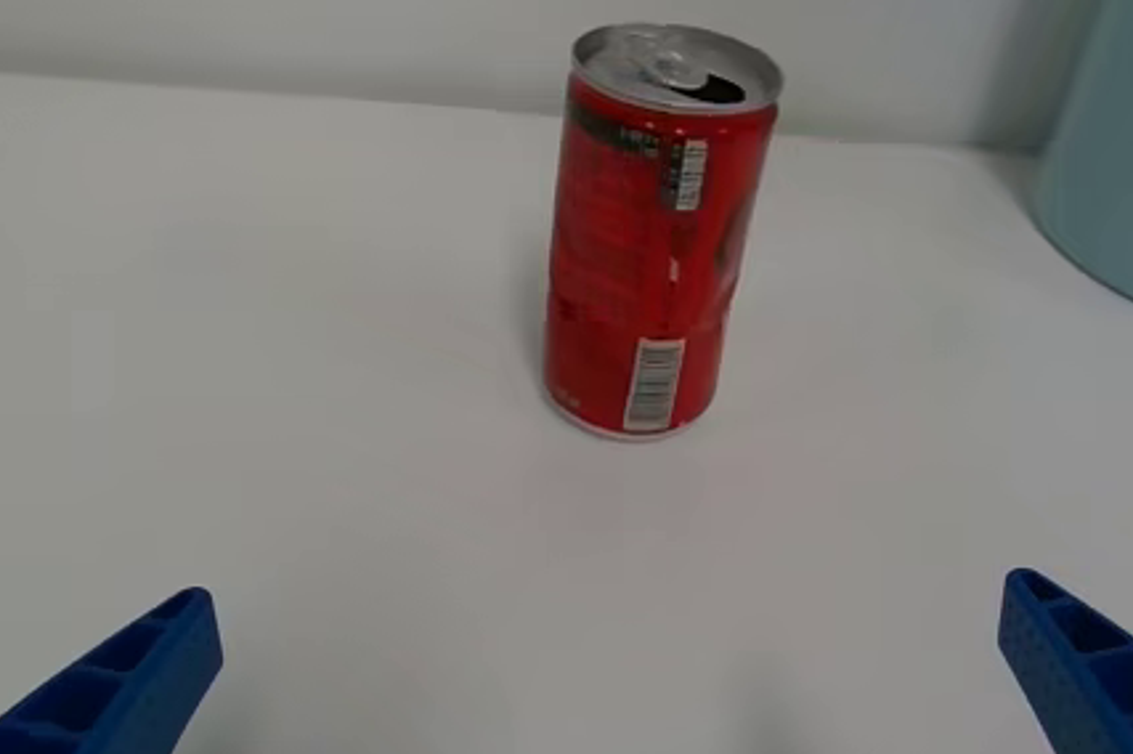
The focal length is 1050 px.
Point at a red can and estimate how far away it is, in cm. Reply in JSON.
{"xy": [662, 165], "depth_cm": 23.9}
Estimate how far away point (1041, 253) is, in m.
0.415
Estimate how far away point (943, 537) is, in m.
0.266
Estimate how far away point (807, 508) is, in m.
0.270
